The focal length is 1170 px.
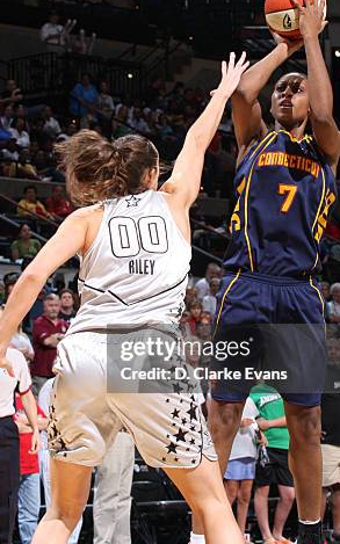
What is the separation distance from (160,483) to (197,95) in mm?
14014

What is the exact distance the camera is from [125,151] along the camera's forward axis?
465 centimetres

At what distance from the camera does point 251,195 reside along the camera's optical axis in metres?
5.44

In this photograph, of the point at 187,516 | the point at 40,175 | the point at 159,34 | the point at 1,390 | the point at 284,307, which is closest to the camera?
the point at 284,307

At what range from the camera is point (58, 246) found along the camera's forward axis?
14.1 feet

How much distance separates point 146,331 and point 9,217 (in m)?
12.1

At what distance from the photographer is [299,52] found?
25147mm

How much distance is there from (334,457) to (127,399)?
24.1 ft

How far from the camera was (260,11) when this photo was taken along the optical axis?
25639 millimetres

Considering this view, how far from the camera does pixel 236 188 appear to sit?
5.61 metres

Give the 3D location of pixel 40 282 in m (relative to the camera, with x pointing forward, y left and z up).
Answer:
(4.18, 0.47, -0.04)

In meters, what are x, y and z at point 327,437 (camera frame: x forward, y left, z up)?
(11.35, -1.53, -1.61)

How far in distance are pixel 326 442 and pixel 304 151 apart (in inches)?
248

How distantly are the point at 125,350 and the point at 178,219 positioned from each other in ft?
2.01

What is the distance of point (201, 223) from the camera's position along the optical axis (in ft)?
60.5

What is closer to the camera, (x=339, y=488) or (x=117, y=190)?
(x=117, y=190)

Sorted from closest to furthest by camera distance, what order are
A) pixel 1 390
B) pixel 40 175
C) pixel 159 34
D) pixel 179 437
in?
1. pixel 179 437
2. pixel 1 390
3. pixel 40 175
4. pixel 159 34

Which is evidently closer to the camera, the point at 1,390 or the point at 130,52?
the point at 1,390

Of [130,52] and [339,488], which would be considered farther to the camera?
[130,52]

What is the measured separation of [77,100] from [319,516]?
55.2 feet

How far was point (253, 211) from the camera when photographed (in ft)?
17.8

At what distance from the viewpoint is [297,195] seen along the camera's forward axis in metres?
5.38

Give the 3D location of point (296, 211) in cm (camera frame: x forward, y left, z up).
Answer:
(537, -58, 28)
